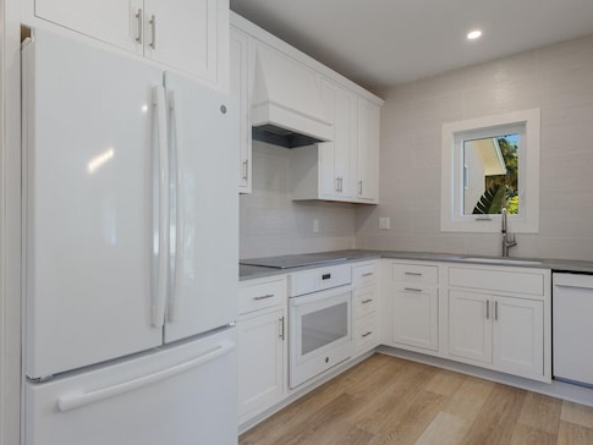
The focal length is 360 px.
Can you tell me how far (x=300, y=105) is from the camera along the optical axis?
263 cm

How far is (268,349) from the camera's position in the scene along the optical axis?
206cm

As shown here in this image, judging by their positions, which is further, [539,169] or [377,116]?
[377,116]

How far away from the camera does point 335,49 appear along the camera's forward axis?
3017 mm

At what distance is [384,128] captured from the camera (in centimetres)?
380

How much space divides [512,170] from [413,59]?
1286 mm

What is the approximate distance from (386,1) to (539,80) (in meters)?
1.52

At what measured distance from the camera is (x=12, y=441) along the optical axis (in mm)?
1063

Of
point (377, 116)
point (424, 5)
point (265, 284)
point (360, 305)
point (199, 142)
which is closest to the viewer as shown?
point (199, 142)

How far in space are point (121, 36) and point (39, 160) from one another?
641 mm

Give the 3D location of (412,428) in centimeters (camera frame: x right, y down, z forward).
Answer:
(66, 117, 203)

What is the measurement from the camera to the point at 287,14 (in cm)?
251

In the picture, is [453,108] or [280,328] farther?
[453,108]

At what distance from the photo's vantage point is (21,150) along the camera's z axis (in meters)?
1.10

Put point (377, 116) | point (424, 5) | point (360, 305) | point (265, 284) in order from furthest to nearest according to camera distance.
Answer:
point (377, 116) → point (360, 305) → point (424, 5) → point (265, 284)

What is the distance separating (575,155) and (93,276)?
3314 millimetres

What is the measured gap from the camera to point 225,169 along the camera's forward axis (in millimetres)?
1595

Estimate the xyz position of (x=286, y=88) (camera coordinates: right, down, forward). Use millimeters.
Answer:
(-70, -919, 2519)

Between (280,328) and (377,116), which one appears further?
(377,116)

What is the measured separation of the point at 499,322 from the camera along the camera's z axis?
259cm

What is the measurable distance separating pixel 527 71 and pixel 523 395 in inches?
98.0

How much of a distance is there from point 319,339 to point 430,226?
1.69 meters

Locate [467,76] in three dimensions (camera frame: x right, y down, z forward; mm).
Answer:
(1523, -1299, 3311)
